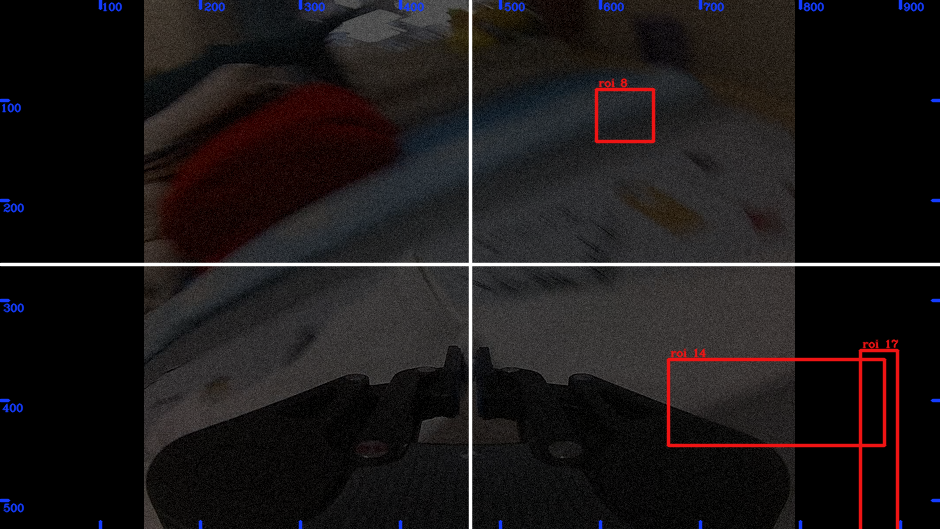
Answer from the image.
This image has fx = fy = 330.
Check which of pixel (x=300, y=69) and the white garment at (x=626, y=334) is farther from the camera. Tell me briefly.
Pixel (x=300, y=69) lies farther out.

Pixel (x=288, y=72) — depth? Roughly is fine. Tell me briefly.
I'd say 60 cm.

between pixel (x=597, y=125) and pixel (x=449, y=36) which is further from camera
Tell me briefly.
Pixel (x=449, y=36), it's more distant.

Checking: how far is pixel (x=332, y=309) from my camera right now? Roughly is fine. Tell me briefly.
About 37 cm.

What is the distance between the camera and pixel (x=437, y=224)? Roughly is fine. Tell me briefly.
Looks like 44 cm.

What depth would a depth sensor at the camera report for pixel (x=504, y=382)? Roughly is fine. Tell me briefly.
Depth: 10 cm.

